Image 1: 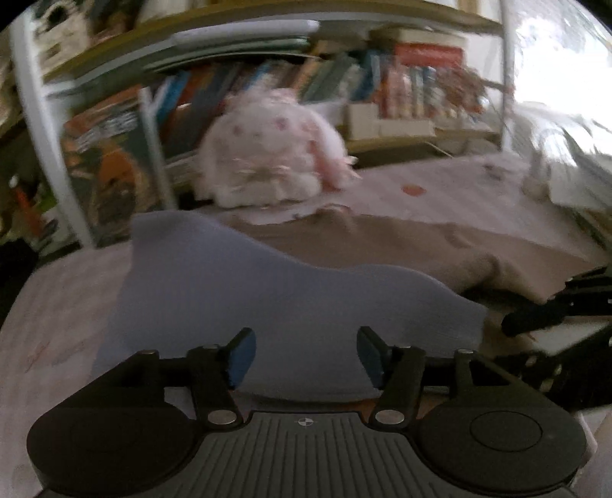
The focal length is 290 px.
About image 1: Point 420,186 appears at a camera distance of 41.5 cm.
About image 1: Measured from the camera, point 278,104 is 33.9 cm away.
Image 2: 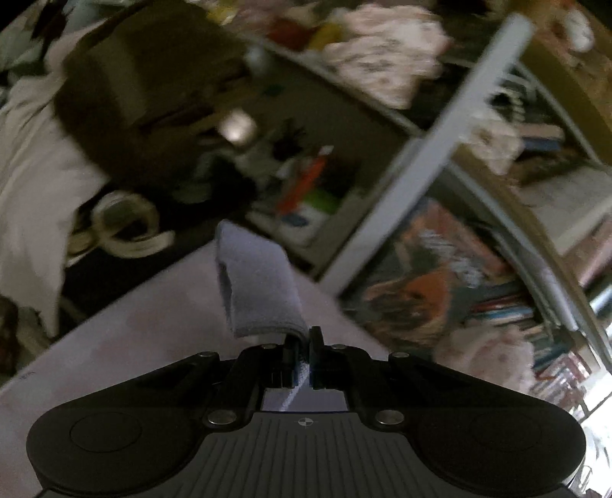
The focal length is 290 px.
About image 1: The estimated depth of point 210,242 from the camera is 20.4 cm.
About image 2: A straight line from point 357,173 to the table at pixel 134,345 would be 53.1 cm long.
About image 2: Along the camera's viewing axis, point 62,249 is 20.1 cm out.
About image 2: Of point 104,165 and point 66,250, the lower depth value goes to point 66,250.
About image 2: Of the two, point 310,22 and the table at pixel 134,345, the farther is point 310,22.
